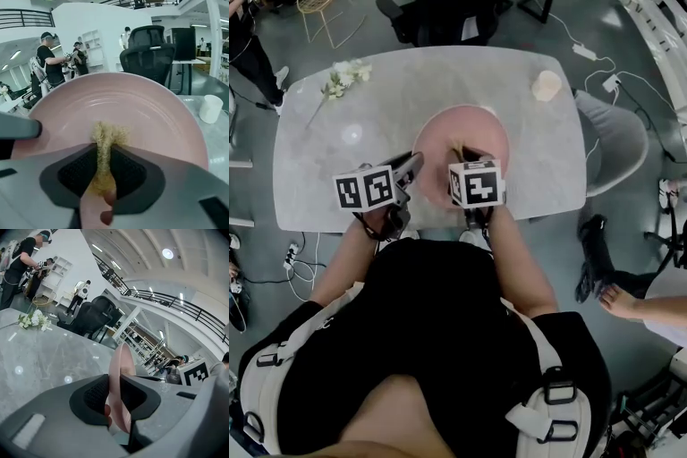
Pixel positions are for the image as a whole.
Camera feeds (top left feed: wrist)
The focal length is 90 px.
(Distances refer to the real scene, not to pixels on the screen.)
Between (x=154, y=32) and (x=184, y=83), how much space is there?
5.508 feet

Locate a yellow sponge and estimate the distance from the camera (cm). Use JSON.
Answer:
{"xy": [104, 141], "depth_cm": 11.2}

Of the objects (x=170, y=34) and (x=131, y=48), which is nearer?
(x=131, y=48)

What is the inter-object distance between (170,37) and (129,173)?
1675mm

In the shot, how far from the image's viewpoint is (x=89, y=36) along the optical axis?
8.365 ft

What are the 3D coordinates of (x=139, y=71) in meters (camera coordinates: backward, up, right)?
(-0.701, 0.347, 0.215)

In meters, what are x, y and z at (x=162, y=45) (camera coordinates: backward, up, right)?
(-0.543, 0.490, 0.371)

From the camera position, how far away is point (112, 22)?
7.199 ft

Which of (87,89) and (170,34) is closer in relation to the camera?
(87,89)

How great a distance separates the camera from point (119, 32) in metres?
2.399

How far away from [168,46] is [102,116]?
2.667 feet

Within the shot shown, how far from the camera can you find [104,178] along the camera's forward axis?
0.115 meters

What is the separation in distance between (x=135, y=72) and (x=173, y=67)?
1.161 metres

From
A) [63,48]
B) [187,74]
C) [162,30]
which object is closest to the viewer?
[162,30]

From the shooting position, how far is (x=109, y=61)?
3.082 metres

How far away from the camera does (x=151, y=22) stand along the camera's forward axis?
2083 millimetres

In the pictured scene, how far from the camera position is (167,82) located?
1432 mm

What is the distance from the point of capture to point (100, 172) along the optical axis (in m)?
0.114
